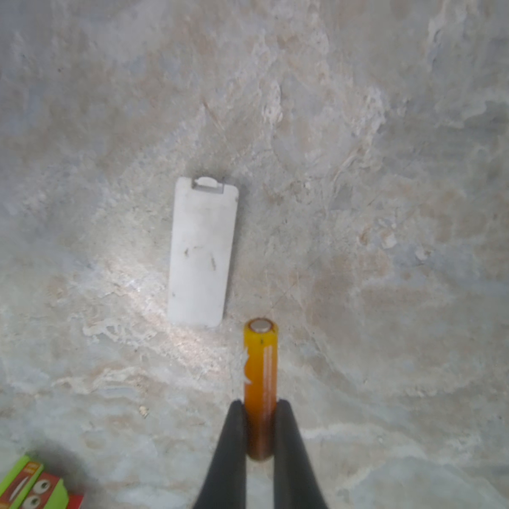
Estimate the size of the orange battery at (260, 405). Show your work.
Real size ≈ 4.4 cm
Edge pixels: (260, 318), (260, 460)
Size in the image = 460 - 318 = 142 px
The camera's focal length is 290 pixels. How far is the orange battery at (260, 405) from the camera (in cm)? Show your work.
Distance = focal length × real size / size in the image = 290 × 4.4 / 142 = 9.0 cm
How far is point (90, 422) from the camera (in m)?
0.140
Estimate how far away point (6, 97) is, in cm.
11.2
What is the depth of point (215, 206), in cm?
11.3
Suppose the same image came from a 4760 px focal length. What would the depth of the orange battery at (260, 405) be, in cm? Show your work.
Distance = focal length × real size / size in the image = 4760 × 4.4 / 142 = 147.5 cm
